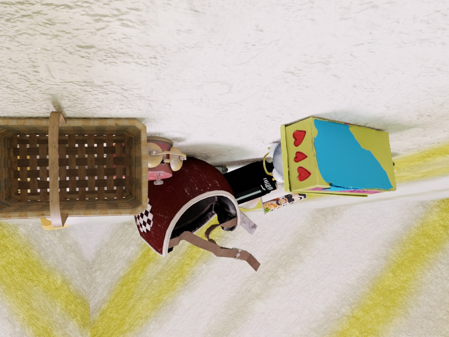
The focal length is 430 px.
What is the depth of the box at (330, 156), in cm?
76.5
